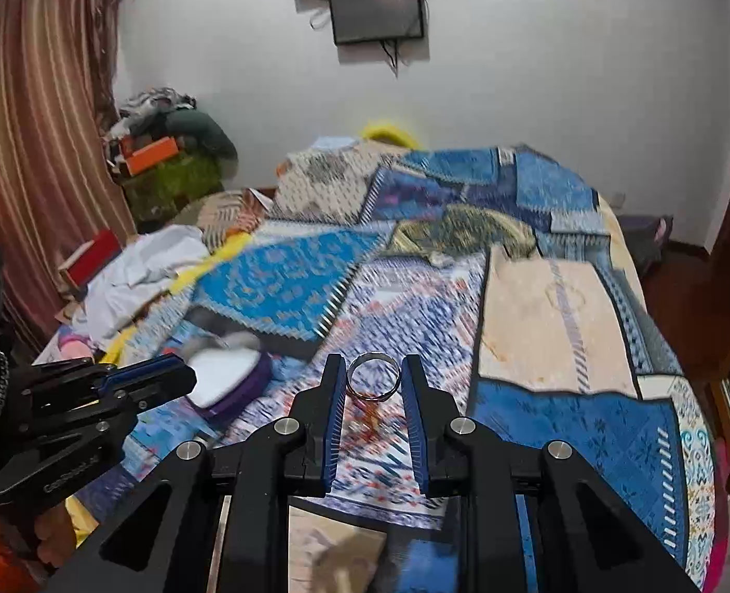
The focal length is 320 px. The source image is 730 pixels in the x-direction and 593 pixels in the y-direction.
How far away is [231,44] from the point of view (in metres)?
1.18

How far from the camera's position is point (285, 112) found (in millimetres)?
1415

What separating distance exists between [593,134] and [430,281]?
146.3 cm

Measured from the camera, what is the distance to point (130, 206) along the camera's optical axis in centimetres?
144.2

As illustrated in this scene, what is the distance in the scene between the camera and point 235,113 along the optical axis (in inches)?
57.19

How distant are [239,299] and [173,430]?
19.1 centimetres

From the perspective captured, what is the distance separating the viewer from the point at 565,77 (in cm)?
95.6

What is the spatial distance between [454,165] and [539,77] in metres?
0.85

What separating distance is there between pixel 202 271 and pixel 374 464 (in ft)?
1.67

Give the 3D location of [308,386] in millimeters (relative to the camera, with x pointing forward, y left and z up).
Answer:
(245, 45, -72)

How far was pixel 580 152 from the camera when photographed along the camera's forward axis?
1170 mm

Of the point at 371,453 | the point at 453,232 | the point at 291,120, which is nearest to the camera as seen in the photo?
the point at 371,453

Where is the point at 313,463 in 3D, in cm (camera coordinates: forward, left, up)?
(7.1, 1.3, -4.1)

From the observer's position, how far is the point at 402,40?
1.06m

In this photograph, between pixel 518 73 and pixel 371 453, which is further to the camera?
pixel 518 73

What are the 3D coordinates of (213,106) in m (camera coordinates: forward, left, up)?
(1.440, 0.868, 1.071)

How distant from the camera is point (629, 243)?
1.12 metres

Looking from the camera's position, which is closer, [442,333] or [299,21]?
[442,333]

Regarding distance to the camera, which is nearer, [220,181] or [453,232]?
[453,232]

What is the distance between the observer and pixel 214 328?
36.0 centimetres

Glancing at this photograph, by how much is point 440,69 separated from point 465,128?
0.998 feet

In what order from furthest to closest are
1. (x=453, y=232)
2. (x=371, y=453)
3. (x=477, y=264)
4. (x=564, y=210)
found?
1. (x=564, y=210)
2. (x=453, y=232)
3. (x=477, y=264)
4. (x=371, y=453)

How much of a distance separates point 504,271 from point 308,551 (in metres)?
0.34
